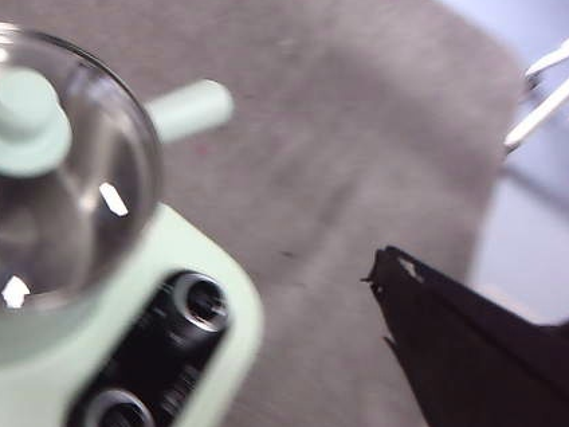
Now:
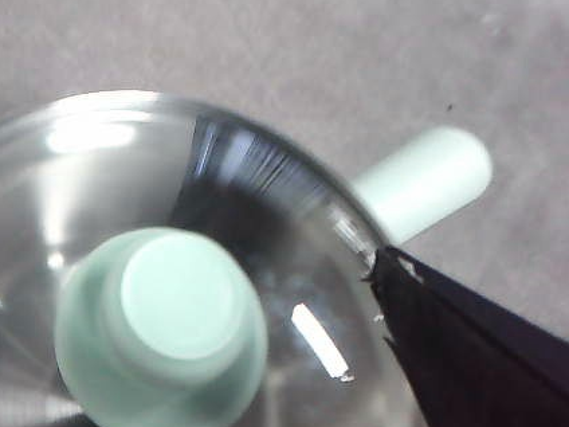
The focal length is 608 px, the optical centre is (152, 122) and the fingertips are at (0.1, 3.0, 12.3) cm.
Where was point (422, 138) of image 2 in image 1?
[194, 85]
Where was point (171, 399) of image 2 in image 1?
[17, 140]
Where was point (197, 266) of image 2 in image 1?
[35, 84]
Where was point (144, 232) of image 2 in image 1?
[11, 73]
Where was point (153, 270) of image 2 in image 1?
[14, 83]
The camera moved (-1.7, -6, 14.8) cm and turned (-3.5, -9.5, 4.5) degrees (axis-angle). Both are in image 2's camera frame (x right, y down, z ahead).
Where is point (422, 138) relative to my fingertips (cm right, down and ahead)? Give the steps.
In image 1: (194, 85)
Lens distortion: small
With the camera's turn undone = (194, 85) rotated by (3.5, 9.5, -4.5) degrees = (293, 39)
Parallax in x = 293 − 422 = -129 px
Pixels from centre = 293 − 152 = 141 px
Depth = (focal length × move right − pixels from centre × move ahead) ÷ parallax = (608 × (-1.7) − 141 × 14.8) ÷ (-129) = (-1033.6 − 2086.8) ÷ (-129) = -3120.4 ÷ (-129) = 24.2 cm
Right of the camera = (x − centre x) × depth ÷ focal length = (422 − 152) × 24.2 ÷ 608 = 10.7 cm
Down from the camera = (y − centre y) × depth ÷ focal length = (138 − 122) × 24.2 ÷ 608 = 0.6 cm
Offset = (right, down, depth) − fingertips = (10.7, 0.6, 24.2) − (0.1, 3.0, 12.3) = (10.6, -2.4, 11.9) cm
Is that point where the fingertips would close? no
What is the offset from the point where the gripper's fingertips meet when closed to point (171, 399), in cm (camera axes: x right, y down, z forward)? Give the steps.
In image 1: (17, 140)
Lens distortion: small
With the camera's turn undone = (17, 140) rotated by (3.5, 9.5, -4.5) degrees = (120, 109)
Parallax in y = 109 − 399 = -290 px
Pixels from centre = 109 − 122 = -13 px
Depth = (focal length × move down − pixels from centre × move ahead) ÷ parallax = (608 × (-6) − (-13) × 14.8) ÷ (-290) = (-3648 − (-192.4)) ÷ (-290) = -3455.6 ÷ (-290) = 11.9 cm
Right of the camera = (x − centre x) × depth ÷ focal length = (171 − 152) × 11.9 ÷ 608 = 0.4 cm
Down from the camera = (y − centre y) × depth ÷ focal length = (399 − 122) × 11.9 ÷ 608 = 5.4 cm
Offset = (right, down, depth) − fingertips = (0.4, 5.4, 11.9) − (0.1, 3.0, 12.3) = (0.3, 2.4, -0.4) cm
Is that point where the fingertips would close? no
